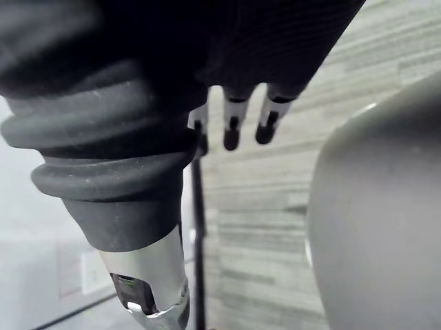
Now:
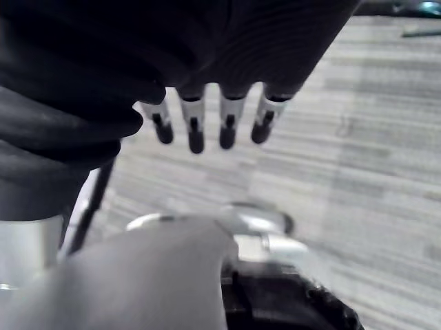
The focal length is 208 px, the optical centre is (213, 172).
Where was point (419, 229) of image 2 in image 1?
out of view
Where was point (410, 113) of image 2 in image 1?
out of view
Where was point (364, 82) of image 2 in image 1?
out of view
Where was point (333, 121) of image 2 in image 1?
out of view
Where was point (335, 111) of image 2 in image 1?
out of view
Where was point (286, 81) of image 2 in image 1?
on the gripper
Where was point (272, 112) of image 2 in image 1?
on the gripper
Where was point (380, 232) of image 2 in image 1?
out of view
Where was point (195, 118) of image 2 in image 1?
moved
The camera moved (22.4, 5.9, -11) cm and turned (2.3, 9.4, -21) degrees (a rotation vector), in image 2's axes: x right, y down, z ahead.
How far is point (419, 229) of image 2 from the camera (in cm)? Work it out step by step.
Same point in image 1: out of view, so can't triangulate
Depth ≈ 46.3 cm
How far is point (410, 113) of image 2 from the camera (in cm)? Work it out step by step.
Same point in image 1: out of view, so can't triangulate
Depth ≈ 51.9 cm
